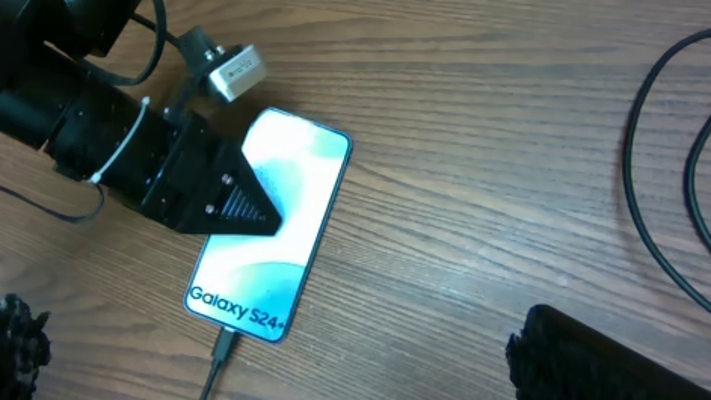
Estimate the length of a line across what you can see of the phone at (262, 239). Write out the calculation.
Physical span ≈ 16.2 cm
Opposite edges: (231, 327), (305, 120)
Apparent span = √((305 − 231)² + (327 − 120)²) = 220 px
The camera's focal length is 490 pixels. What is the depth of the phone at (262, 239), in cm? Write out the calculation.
Depth = focal length × physical span / apparent span = 490 × 16.2 / 220 = 36.1 cm
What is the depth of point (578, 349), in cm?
7.7
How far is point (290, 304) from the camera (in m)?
0.341
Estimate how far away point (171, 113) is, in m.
0.301
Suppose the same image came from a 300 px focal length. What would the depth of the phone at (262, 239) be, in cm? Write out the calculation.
Depth = focal length × physical span / apparent span = 300 × 16.2 / 220 = 22.1 cm
